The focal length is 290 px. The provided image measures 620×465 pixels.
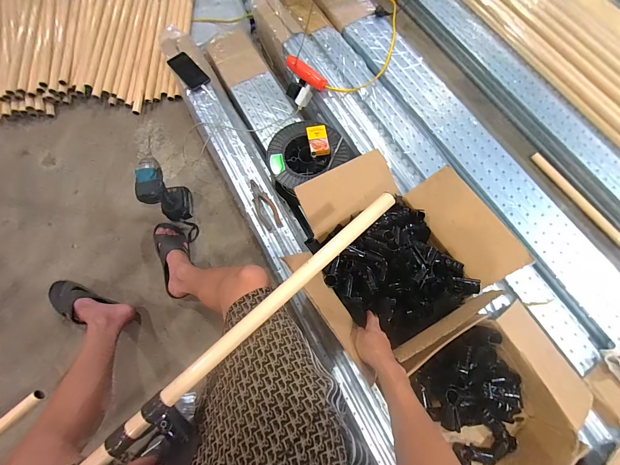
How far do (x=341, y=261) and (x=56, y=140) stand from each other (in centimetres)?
120.3

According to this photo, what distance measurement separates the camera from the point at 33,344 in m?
0.832

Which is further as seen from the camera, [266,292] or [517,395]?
[517,395]

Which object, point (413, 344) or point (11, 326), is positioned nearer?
point (413, 344)

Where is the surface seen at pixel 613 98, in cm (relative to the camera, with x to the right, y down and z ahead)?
(106.4, -47.0, 100.5)

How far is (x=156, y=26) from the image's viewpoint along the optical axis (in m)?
1.238

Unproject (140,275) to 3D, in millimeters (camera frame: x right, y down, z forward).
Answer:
(-558, 141, 940)

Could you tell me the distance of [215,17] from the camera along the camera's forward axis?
1340 mm

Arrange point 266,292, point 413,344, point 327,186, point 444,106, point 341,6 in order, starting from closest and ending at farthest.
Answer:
1. point 266,292
2. point 413,344
3. point 327,186
4. point 444,106
5. point 341,6

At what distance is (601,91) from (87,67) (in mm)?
1916

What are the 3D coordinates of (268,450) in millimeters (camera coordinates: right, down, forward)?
(-55, 289, 379)

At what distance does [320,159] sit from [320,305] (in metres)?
0.532

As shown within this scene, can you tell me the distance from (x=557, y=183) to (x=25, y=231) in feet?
6.229

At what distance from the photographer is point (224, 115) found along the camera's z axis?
3.131 ft

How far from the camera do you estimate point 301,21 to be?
44.05 inches

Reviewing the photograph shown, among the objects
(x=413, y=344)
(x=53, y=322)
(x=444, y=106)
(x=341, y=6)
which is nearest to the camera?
(x=413, y=344)

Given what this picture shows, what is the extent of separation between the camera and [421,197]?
2.484 ft

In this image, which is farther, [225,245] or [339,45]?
[339,45]

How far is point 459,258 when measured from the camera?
2.344ft

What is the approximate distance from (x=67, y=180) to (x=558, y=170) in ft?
5.741

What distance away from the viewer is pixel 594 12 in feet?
3.913

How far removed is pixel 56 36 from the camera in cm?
121.9

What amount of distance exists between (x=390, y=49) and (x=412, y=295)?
38.12 inches
